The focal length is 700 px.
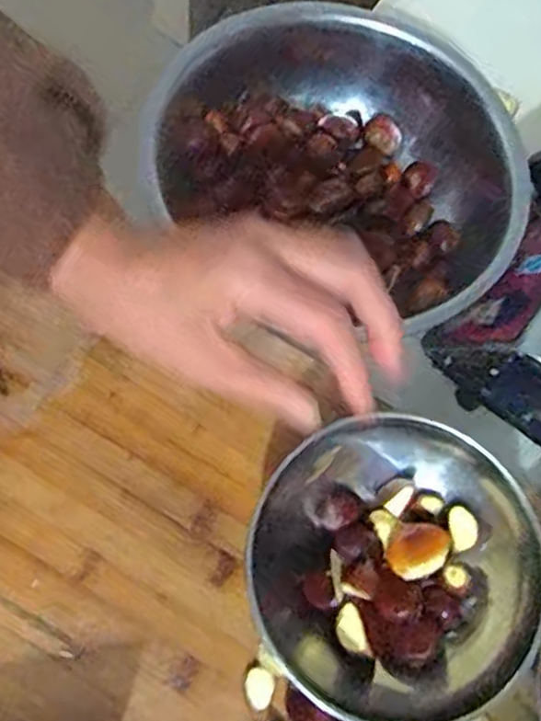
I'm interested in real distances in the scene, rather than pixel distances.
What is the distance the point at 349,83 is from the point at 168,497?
32.4cm

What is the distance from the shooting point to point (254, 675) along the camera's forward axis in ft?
1.232

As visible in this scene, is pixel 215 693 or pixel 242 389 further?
pixel 215 693

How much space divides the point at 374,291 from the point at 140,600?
8.61 inches

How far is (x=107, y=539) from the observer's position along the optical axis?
39.6cm

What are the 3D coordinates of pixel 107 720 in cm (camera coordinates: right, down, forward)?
(-8.5, 18.7, 36.3)

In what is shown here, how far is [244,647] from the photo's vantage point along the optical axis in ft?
1.249

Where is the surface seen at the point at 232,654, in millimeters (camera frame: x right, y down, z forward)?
(-21, 160, 380)

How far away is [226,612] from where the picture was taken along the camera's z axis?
388mm

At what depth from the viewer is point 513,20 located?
94.5 centimetres

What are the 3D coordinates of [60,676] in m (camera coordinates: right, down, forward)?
(-0.110, 0.166, 0.369)

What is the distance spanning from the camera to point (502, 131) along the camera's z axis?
1.502 feet

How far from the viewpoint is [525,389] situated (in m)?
0.398

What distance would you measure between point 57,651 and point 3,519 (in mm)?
78

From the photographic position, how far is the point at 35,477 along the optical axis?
0.404m

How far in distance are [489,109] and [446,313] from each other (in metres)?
0.150

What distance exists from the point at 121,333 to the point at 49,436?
0.454 ft

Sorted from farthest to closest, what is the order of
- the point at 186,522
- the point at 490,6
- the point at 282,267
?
the point at 490,6 > the point at 186,522 > the point at 282,267

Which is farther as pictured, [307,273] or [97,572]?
[97,572]

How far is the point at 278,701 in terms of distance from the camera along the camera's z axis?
14.90 inches

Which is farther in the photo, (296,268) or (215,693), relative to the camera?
(215,693)

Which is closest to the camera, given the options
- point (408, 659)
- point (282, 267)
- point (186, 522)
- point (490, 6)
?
point (282, 267)

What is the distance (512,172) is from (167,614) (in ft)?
1.118
